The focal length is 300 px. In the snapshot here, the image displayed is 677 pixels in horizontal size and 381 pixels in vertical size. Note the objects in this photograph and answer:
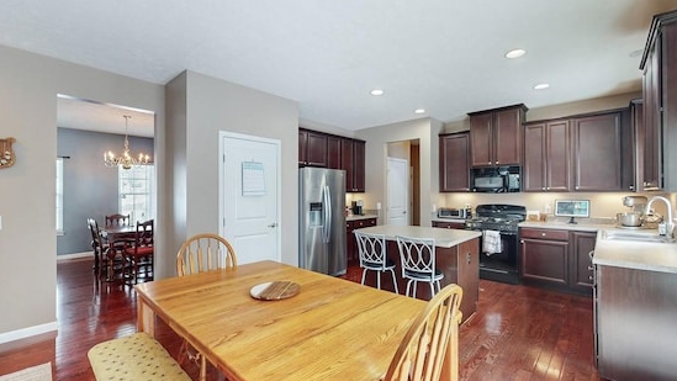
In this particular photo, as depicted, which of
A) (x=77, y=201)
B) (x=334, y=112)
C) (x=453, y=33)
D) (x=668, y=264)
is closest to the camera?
(x=668, y=264)

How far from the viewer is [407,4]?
198cm

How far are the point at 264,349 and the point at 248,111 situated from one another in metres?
3.03

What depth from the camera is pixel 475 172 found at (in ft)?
15.7

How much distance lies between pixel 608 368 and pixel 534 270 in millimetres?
2218

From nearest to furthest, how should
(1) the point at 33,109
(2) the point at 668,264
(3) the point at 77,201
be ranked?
(2) the point at 668,264 < (1) the point at 33,109 < (3) the point at 77,201

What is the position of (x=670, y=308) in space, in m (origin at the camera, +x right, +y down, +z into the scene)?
(1.93, 0.69, 1.70)

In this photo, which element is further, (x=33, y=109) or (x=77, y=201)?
(x=77, y=201)

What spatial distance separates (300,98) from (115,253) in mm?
3558

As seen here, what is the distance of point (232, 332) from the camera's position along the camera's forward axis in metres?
1.13

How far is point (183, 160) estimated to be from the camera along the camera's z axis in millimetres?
3111

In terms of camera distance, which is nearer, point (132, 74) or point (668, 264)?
point (668, 264)

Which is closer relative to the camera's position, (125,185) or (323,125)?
(323,125)

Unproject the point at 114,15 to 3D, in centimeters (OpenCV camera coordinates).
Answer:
(-160, -125, 213)

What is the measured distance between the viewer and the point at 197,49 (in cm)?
262

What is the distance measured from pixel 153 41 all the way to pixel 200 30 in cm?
49

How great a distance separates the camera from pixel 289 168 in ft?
13.1

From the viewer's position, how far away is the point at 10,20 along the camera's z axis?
2214 millimetres

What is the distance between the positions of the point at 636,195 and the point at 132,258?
6.89 m

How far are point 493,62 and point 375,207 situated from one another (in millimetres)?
3368

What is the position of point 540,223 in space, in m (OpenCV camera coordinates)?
(2.70, 0.45, 3.93)

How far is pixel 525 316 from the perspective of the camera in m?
3.07

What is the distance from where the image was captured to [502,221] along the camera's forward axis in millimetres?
4275
